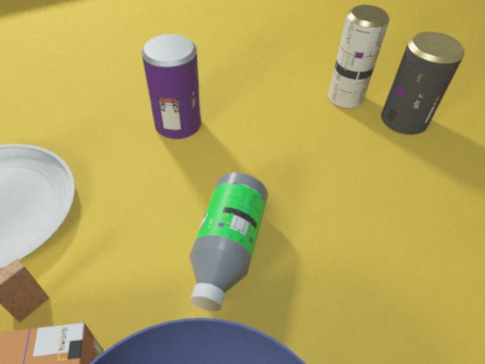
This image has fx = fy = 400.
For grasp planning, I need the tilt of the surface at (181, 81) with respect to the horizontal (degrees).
90 deg
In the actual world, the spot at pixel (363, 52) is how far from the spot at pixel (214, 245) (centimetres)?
33 centimetres
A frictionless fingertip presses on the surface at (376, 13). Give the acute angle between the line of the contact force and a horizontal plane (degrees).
90 deg
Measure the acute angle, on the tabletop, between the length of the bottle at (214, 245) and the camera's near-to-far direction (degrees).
12 deg
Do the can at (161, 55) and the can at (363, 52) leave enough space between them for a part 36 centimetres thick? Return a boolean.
false
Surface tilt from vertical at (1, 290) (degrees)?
1 deg
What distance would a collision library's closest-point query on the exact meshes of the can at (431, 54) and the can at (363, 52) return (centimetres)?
3 centimetres
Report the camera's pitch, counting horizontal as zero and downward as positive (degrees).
49 deg
